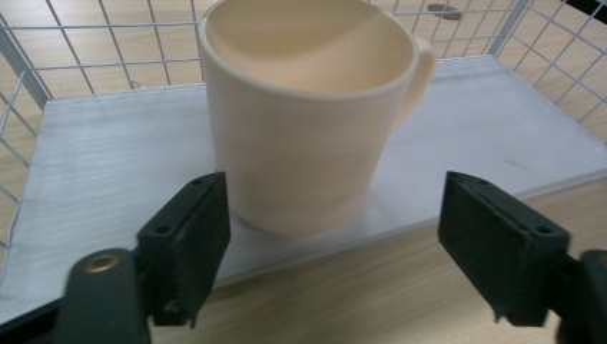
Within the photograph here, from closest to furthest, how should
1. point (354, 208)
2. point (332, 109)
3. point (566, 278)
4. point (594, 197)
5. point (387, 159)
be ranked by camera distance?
point (566, 278) → point (332, 109) → point (354, 208) → point (387, 159) → point (594, 197)

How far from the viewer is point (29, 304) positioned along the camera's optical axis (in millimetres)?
129

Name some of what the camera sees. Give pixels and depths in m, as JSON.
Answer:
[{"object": "cream mug", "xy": [308, 113], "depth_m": 0.097}, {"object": "basket", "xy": [43, 86], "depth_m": 0.205}]

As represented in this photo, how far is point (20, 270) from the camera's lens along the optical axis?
137 millimetres

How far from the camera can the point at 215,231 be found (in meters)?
0.09

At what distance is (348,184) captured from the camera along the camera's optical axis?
0.443 ft

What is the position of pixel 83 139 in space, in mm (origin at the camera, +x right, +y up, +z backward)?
(-134, 20, -187)

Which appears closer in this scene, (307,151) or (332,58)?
(307,151)

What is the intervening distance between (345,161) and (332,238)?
59 mm

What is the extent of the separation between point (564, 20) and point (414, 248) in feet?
1.60

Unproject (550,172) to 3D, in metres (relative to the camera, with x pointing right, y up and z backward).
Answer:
(0.172, 0.000, -0.215)

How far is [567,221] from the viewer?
211mm

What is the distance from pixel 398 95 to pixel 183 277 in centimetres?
8.9

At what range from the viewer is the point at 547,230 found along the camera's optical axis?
68 mm

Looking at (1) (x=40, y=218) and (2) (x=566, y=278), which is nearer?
(2) (x=566, y=278)

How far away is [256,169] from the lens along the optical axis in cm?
12.1

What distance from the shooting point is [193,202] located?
0.256ft
